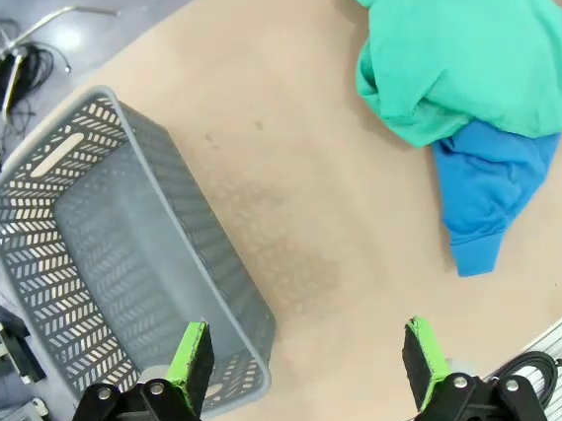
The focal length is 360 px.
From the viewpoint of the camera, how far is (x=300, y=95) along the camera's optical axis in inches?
14.94

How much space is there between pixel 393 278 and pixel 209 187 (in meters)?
0.226

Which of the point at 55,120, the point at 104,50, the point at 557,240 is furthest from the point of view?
the point at 104,50

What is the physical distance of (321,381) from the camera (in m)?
0.391

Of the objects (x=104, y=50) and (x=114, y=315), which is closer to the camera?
(x=114, y=315)

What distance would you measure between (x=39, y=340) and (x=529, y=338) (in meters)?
0.577

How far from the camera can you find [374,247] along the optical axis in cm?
37.8

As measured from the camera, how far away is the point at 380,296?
37.9 cm

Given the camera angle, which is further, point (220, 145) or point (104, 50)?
point (104, 50)

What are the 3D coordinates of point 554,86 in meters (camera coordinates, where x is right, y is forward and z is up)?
(0.278, 0.275, 0.129)

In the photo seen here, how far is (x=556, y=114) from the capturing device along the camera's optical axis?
0.940 ft

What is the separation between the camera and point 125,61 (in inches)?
15.76

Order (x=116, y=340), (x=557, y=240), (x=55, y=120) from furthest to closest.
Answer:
(x=116, y=340)
(x=557, y=240)
(x=55, y=120)

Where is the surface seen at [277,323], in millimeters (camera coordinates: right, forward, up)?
(-5, 393, -128)

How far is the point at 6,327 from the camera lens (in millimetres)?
1470

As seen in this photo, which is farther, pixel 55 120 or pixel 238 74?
pixel 238 74

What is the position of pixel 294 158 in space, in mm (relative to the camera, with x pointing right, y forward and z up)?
(15, 383, 56)

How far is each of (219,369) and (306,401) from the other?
115mm

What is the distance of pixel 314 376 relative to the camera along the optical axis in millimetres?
392

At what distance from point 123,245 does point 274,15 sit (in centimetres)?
32.7

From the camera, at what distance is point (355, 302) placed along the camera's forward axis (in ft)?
1.255

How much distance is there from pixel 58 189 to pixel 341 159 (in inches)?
13.68

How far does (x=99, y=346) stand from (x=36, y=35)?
1.782m
